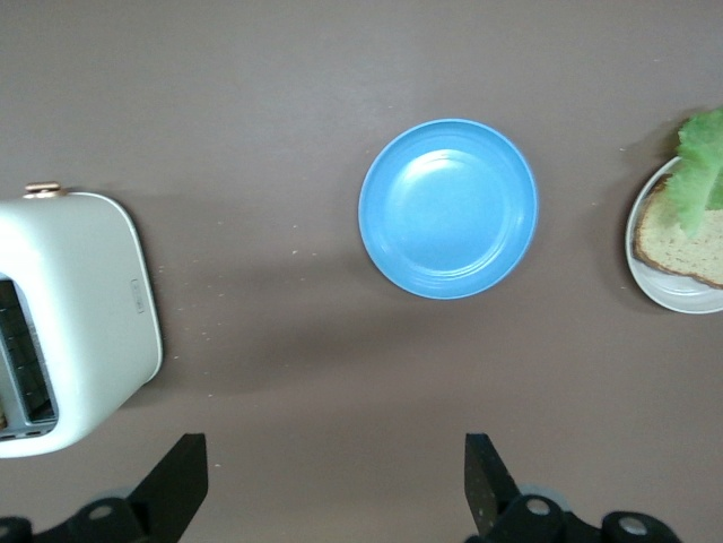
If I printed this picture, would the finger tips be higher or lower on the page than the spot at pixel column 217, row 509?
In the picture, the finger tips appear higher than the spot at pixel column 217, row 509.
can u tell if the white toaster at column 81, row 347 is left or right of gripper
Left for the white toaster at column 81, row 347.
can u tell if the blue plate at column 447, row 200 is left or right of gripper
Right for the blue plate at column 447, row 200.
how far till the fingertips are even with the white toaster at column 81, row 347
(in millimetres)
Still 212 millimetres.
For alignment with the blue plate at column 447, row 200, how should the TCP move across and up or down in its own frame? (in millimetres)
It's 104 millimetres right and 118 millimetres up.
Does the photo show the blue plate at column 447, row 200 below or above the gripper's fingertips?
The blue plate at column 447, row 200 appears above the gripper's fingertips in the photo.
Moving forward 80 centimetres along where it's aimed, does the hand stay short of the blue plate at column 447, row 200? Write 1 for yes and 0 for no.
0
